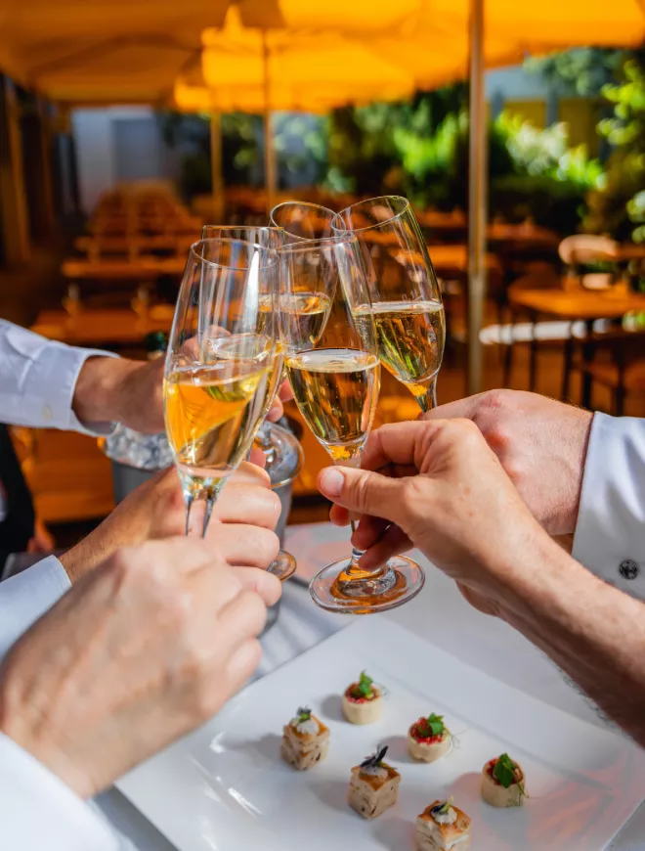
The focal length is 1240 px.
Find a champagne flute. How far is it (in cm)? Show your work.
Pixel: (337, 398)
Edges: (317, 240), (369, 612)
Size in the image = √((369 - 317)² + (612 - 240)²) = 376 px
True size ≈ 21.0 cm
Depth = focal length · true size / size in the image = 1240 · 21.0 / 376 = 69.3 cm
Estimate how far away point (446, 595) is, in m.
0.795
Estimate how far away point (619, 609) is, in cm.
65.0
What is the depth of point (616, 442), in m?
0.752
